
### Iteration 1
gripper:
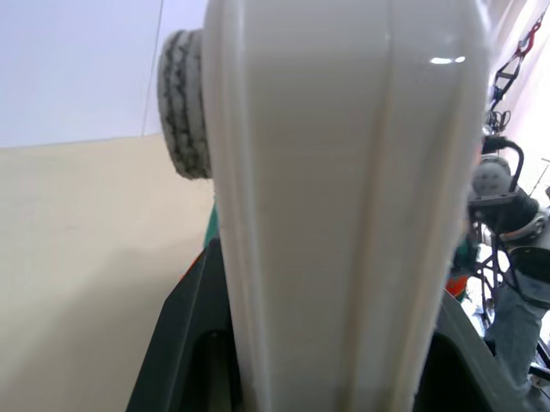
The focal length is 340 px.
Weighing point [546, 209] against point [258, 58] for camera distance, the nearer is point [258, 58].
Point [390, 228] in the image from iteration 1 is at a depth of 2.4 in.

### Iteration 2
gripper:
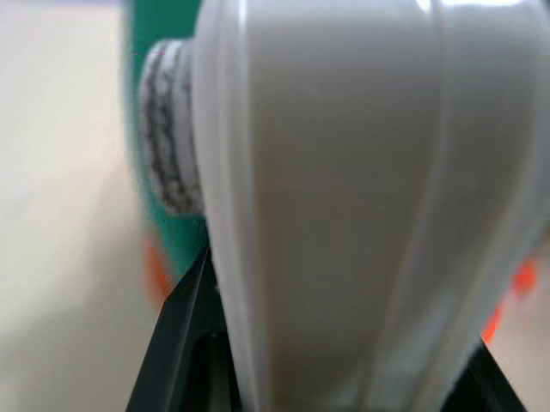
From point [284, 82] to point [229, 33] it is 0.8 in.
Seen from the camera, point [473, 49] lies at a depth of 3.0 in.
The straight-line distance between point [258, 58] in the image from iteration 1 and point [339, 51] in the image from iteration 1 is 0.5 in.

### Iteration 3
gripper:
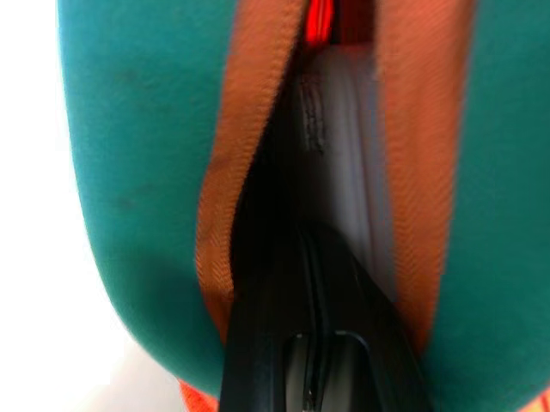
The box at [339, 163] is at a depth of 2.9 in.
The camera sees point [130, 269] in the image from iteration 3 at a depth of 2.8 in.
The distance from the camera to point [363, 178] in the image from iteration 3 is 3.0 in.
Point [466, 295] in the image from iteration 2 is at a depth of 3.1 in.
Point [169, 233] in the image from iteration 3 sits 2.7 in from the camera.
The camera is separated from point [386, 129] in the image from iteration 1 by 2.1 in.
